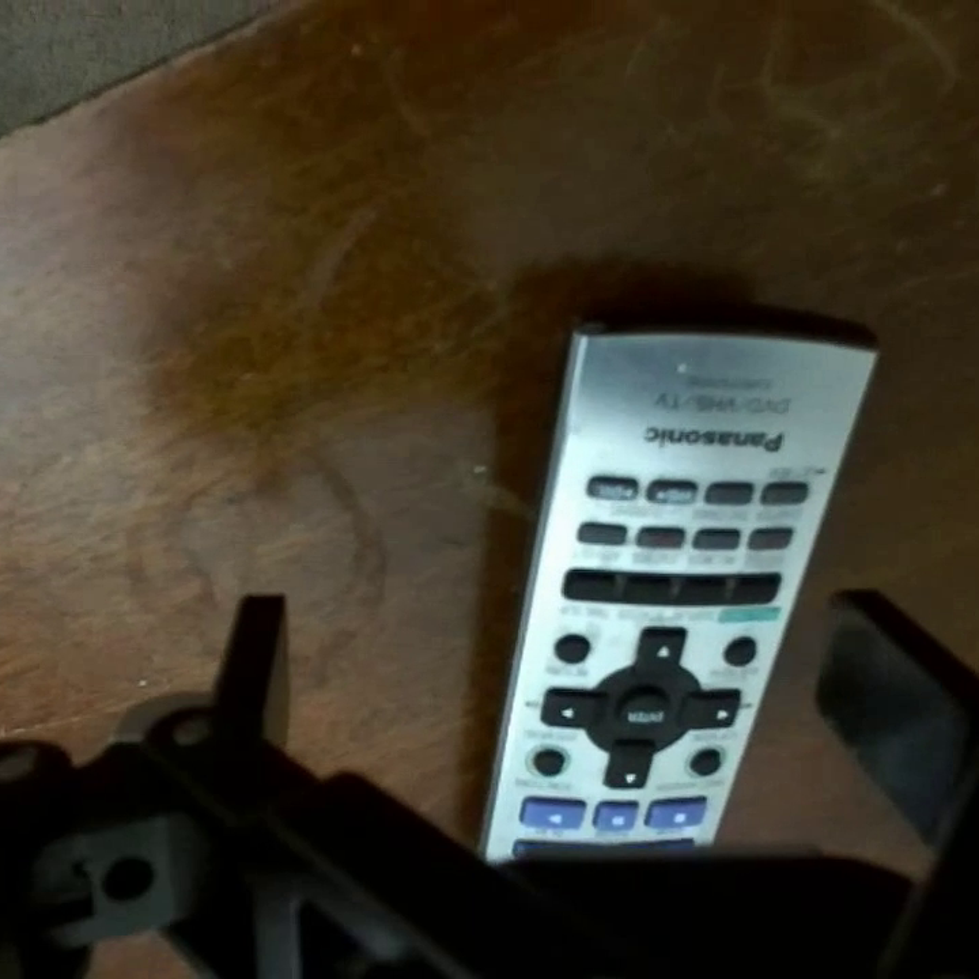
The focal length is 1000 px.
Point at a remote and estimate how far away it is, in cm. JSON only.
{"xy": [707, 409], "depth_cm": 16.7}
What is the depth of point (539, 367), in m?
0.191
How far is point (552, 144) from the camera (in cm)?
17.5
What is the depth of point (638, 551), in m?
0.179
